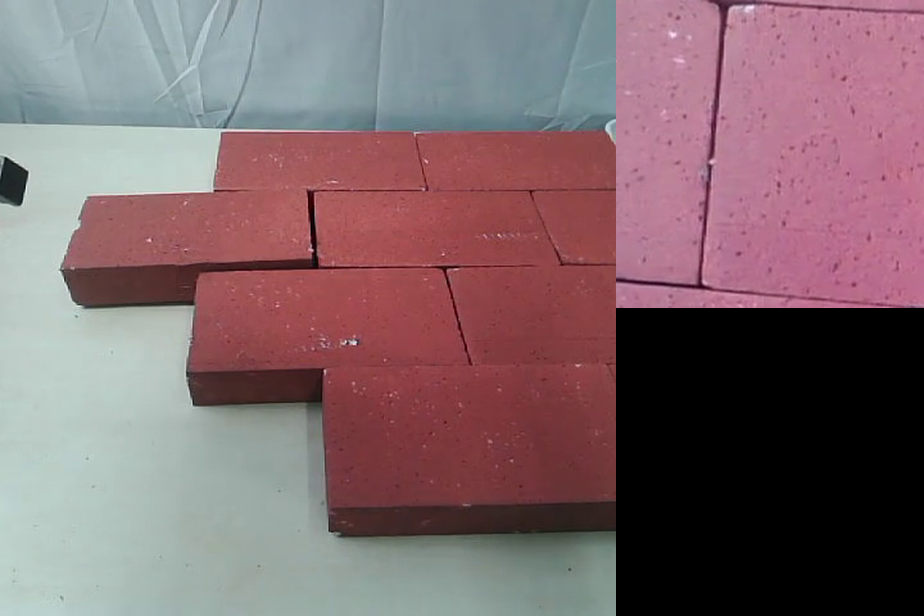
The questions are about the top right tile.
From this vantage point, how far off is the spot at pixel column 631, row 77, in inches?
13.6 in

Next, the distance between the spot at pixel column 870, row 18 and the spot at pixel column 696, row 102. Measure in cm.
8.1 cm

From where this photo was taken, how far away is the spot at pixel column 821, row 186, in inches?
12.6 in

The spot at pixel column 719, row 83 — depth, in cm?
33.6 cm

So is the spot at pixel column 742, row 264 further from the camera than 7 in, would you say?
yep

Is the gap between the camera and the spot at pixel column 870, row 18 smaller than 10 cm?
nope

